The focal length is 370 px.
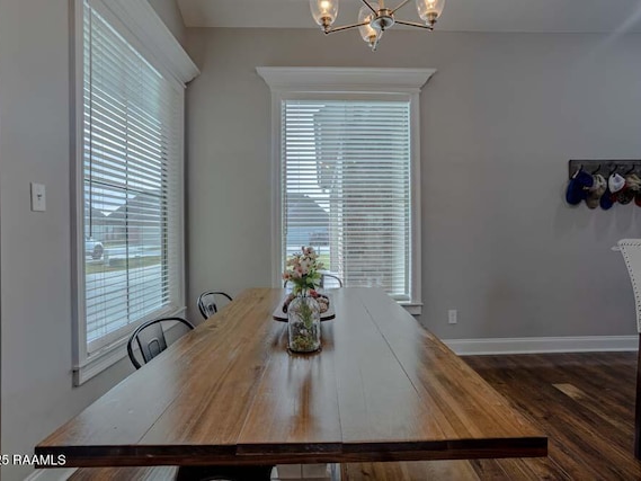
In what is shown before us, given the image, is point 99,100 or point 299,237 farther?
point 299,237

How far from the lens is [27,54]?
150 centimetres

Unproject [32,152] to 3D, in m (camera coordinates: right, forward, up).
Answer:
(-1.17, 1.52, 0.36)

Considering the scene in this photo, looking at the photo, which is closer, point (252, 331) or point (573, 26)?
point (252, 331)

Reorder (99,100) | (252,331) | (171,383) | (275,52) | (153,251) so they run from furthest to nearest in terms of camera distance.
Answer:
1. (275,52)
2. (153,251)
3. (99,100)
4. (252,331)
5. (171,383)

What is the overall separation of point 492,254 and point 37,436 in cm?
335

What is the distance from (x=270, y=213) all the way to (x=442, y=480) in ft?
7.63

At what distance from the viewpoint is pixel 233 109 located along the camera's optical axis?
10.8 feet

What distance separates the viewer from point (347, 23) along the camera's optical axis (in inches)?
129

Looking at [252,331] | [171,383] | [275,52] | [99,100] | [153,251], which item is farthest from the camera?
[275,52]

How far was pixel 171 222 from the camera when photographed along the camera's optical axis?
9.96 ft

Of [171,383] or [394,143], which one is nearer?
[171,383]

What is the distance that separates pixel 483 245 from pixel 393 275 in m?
0.87

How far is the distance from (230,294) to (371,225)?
1.40 m

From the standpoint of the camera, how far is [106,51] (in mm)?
2050

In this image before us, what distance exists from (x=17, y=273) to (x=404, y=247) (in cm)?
271

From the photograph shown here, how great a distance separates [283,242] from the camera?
333cm

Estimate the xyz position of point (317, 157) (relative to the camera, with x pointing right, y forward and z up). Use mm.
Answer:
(-29, 3329, 748)

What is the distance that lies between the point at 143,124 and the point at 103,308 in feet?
4.10

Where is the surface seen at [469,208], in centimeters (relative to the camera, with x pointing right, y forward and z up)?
(135, 334, 29)

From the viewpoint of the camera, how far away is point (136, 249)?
2445mm

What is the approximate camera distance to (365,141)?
131 inches

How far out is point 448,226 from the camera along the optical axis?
3340 mm
